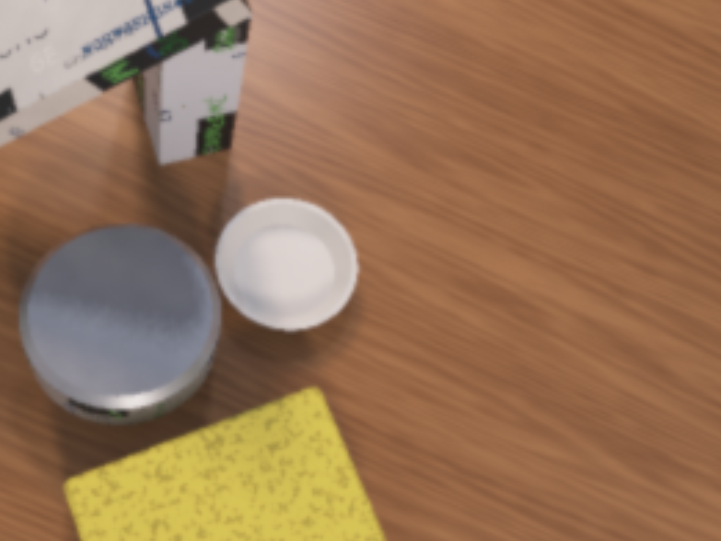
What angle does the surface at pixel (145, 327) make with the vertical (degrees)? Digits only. 90
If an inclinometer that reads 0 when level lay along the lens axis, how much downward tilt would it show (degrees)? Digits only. 64
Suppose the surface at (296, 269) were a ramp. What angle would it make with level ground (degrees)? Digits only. 0
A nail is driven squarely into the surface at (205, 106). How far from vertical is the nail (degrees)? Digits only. 90
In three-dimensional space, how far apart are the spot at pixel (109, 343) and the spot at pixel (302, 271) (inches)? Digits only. 4
